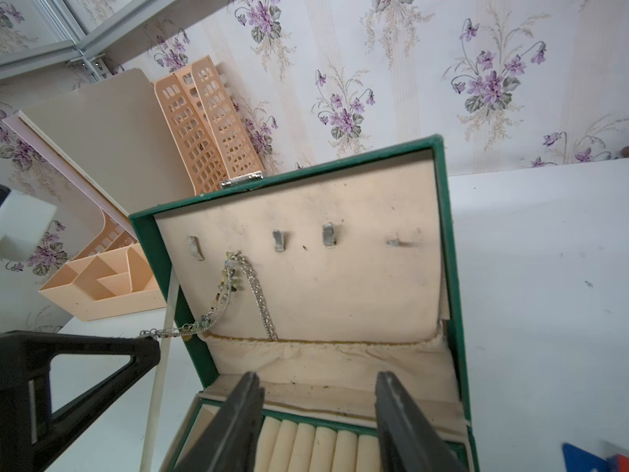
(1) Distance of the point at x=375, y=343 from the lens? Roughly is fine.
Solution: 19 centimeters from the camera.
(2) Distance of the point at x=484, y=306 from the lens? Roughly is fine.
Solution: 28 centimeters from the camera.
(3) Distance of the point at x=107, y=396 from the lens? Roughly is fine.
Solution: 16 centimeters from the camera.
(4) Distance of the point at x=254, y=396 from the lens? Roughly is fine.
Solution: 9 centimeters from the camera.
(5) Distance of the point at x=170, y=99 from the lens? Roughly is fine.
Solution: 50 centimeters from the camera.
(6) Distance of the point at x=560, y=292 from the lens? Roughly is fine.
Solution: 26 centimeters from the camera.
